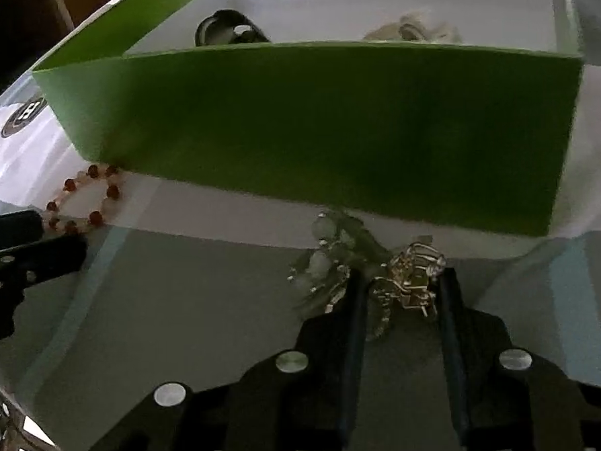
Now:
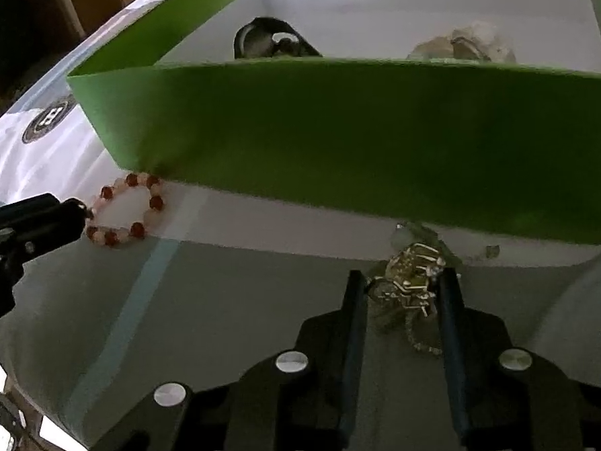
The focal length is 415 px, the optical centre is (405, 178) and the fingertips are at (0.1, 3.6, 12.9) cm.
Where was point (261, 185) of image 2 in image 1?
[206, 175]
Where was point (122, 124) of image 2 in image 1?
[86, 117]
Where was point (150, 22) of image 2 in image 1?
[116, 15]
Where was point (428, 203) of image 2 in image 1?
[363, 191]
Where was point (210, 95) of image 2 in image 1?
[168, 85]
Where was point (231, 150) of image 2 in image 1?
[186, 140]
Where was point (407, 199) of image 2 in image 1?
[344, 187]
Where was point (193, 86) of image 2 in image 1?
[154, 76]
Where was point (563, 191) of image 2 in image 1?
[489, 178]
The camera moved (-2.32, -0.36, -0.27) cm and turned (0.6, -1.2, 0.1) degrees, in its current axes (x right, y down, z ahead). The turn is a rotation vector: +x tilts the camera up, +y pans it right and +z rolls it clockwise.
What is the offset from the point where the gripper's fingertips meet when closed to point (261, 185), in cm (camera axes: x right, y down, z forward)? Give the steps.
Match in image 1: (206, 175)
Lens distortion: too large to triangulate
Depth by eye ≈ 18.0 cm
Right of the camera ≈ -6.5 cm
Down from the camera ≈ 0.4 cm
Offset = (right, down, depth) − fingertips = (-6.5, 0.4, 18.0) − (0.1, 3.6, 12.9) = (-6.6, -3.2, 5.1) cm
Would closing now pinch that exact spot? no
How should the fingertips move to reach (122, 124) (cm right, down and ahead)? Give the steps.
Match in image 1: (86, 117)
Lens distortion: too large to triangulate
Depth by eye ≈ 18.1 cm
Right of the camera ≈ -15.0 cm
Down from the camera ≈ -2.8 cm
Offset = (right, down, depth) − fingertips = (-15.0, -2.8, 18.1) − (0.1, 3.6, 12.9) = (-15.1, -6.4, 5.2) cm
Would closing now pinch that exact spot? no
